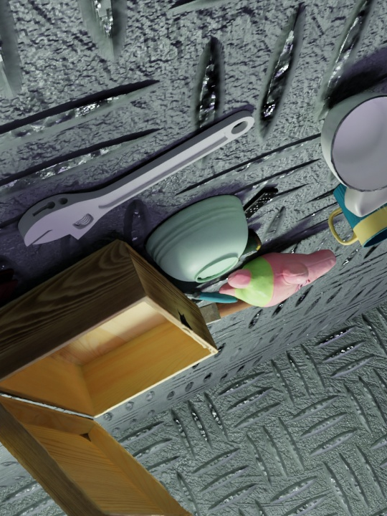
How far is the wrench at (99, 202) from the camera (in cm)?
69.0
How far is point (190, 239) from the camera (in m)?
0.875
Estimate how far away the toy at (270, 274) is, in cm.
126.0
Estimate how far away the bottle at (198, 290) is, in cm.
102.4
